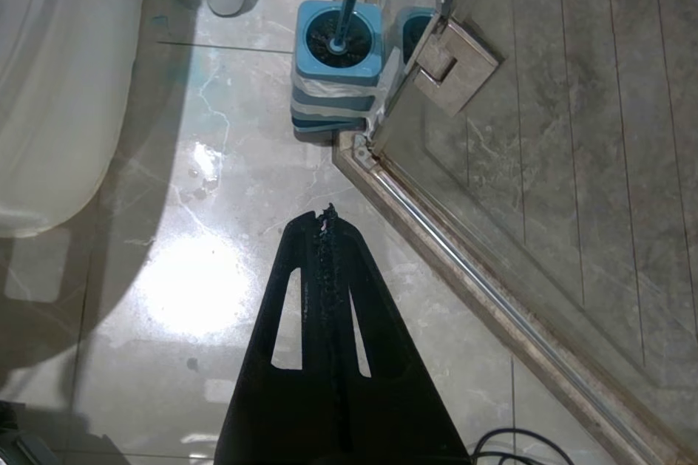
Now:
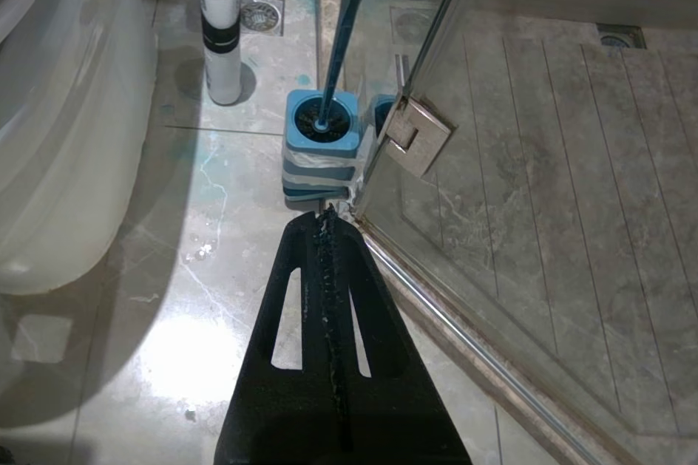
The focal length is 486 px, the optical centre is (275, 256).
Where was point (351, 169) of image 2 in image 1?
[370, 99]
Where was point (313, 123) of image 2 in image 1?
[327, 42]
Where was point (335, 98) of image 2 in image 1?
[355, 12]
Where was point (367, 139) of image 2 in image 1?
[391, 64]
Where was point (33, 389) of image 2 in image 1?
[28, 338]
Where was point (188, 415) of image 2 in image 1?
[191, 363]
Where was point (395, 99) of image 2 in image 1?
[431, 17]
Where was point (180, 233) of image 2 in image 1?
[178, 168]
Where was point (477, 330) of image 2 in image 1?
[499, 279]
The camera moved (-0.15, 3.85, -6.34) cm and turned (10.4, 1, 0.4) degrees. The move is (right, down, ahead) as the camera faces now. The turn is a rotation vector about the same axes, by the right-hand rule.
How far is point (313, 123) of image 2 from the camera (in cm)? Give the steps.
In image 1: (327, 42)
Lens distortion: small
With the camera's turn undone = (327, 42) rotated by (-10.4, -1, -0.4) degrees = (314, 140)
Shift in y = 140 − 123 = 17 px
Pixels from centre = 140 − 256 = -116 px
Depth = (focal length × move down − pixels from centre × move ahead) ÷ shift = (486 × 3.85 − (-116) × (-6.34)) ÷ 17 = (1871.1 − 735.44) ÷ 17 = 1135.66 ÷ 17 = 66.8 cm
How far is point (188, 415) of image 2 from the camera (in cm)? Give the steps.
In image 1: (191, 363)
Lens distortion: small
With the camera's turn undone = (191, 363) rotated by (-10.4, -1, -0.4) degrees = (178, 462)
Shift in y = 462 − 415 = 47 px
Pixels from centre = 462 − 256 = 206 px
Depth = (focal length × move down − pixels from centre × move ahead) ÷ shift = (486 × 3.85 − 206 × (-6.34)) ÷ 47 = (1871.1 − (-1306.04)) ÷ 47 = 3177.14 ÷ 47 = 67.6 cm
